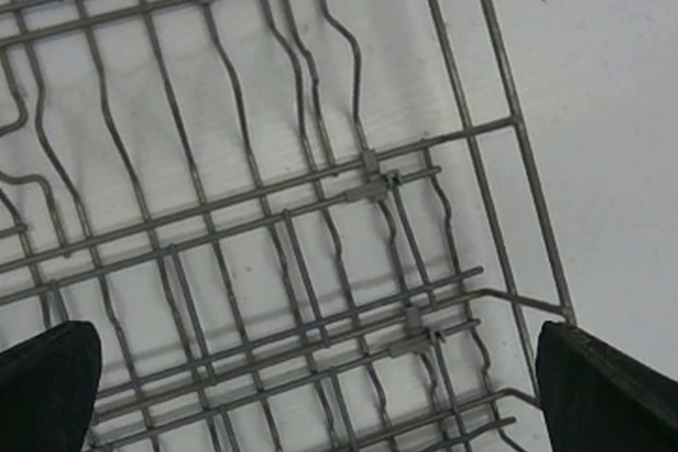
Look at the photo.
(1) Which sideways move, left or right, lines the gripper up with the rack at column 70, row 72?
Solution: left
(2) Would a 10 cm forward shift leave the gripper's fingertips beyond the rack at column 70, row 72? Return a boolean.
Solution: false
